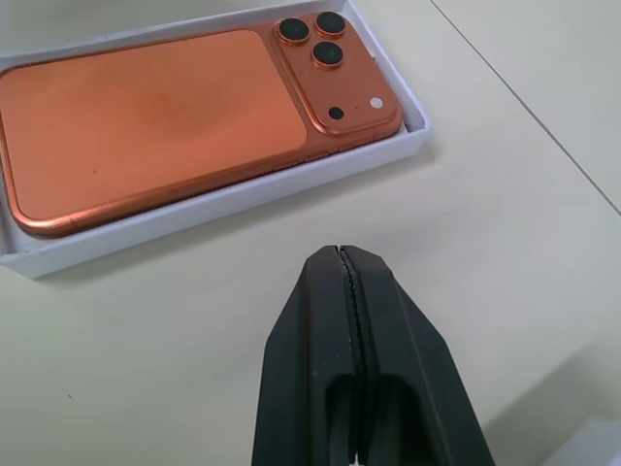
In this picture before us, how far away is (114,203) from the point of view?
0.461 ft

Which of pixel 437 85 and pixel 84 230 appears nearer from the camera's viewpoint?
pixel 84 230

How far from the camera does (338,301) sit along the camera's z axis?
0.070 metres

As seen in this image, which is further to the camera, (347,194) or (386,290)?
(347,194)

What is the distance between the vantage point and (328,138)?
0.171 metres

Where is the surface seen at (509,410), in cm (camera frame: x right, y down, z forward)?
(8.4, 7.3, 15.5)

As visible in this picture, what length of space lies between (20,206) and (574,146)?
10.76 inches

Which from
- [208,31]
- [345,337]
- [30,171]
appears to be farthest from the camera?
[208,31]

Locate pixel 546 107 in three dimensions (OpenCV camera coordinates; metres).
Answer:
(0.145, -0.076, 0.228)

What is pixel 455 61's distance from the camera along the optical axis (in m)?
0.231

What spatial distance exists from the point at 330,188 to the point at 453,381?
130 mm

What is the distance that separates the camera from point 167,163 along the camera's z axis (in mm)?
150

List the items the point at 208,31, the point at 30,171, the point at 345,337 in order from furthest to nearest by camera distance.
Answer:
the point at 208,31
the point at 30,171
the point at 345,337

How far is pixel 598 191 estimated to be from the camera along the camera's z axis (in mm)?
207

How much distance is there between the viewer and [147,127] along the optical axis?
0.155m

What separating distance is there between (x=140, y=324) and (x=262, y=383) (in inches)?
3.93

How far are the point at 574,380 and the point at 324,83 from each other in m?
0.173

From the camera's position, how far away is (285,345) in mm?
66

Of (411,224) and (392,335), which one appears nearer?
(392,335)

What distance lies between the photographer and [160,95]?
163 millimetres

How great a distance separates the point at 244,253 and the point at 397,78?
0.125 metres

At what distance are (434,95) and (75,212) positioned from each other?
18.9 cm

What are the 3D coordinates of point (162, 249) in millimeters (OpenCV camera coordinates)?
(-59, 7, 157)
